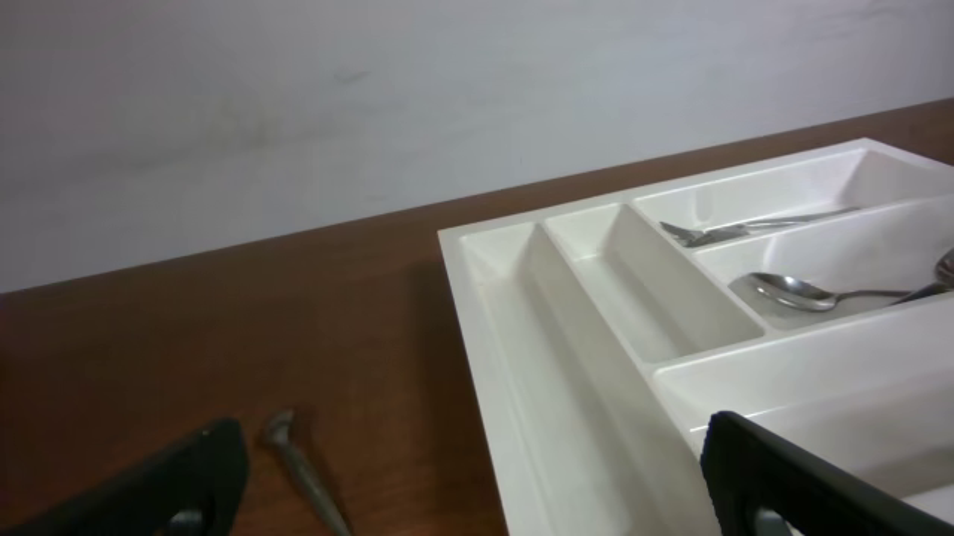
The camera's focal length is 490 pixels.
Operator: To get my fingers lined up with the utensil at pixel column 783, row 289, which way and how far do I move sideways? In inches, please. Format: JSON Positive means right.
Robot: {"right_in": 9.1}
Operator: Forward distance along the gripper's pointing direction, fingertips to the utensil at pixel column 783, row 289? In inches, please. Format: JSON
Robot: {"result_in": 9.8}
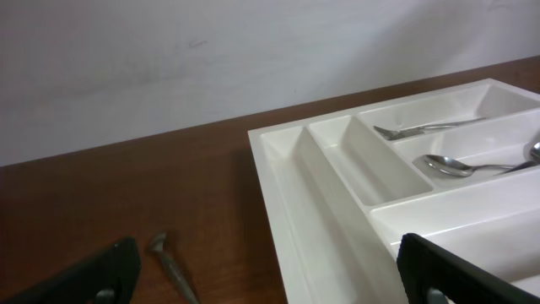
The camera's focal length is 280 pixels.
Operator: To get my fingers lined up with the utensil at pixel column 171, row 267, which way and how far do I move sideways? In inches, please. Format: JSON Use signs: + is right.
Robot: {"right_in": -4.2}
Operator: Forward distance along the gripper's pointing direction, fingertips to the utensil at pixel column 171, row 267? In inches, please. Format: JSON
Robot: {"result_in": 5.5}
